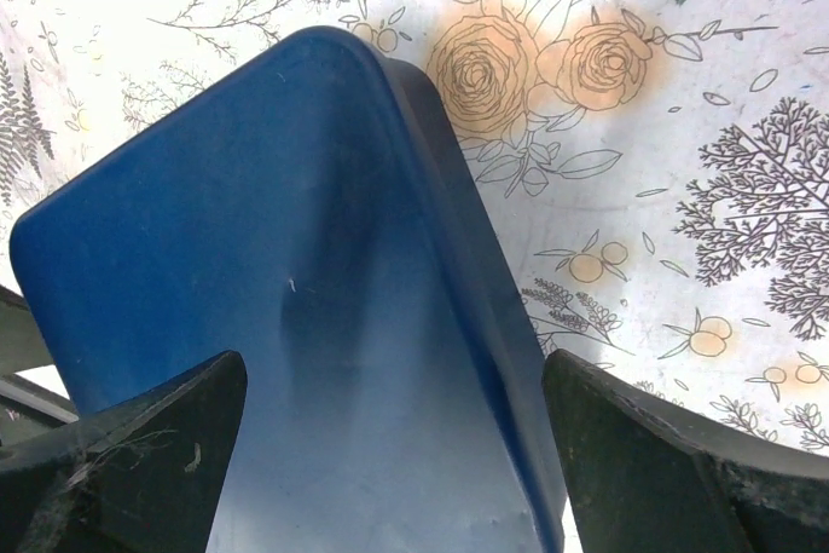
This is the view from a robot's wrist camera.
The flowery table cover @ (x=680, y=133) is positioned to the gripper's right.
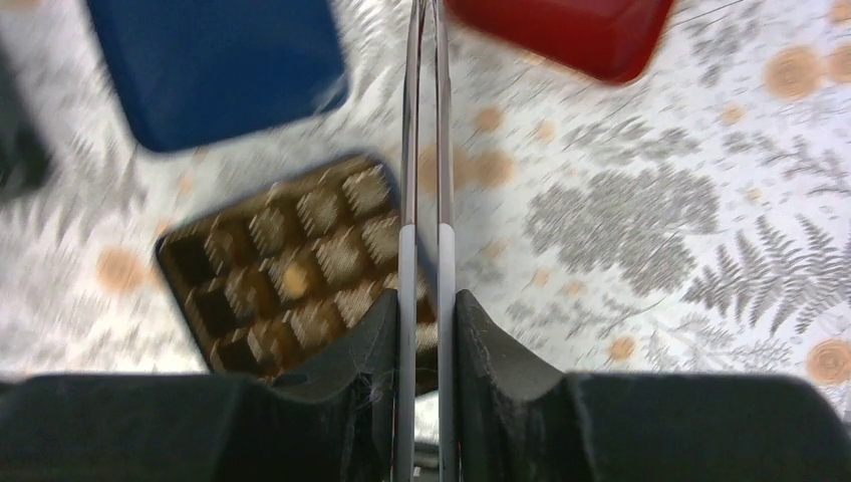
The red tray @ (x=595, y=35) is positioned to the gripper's right.
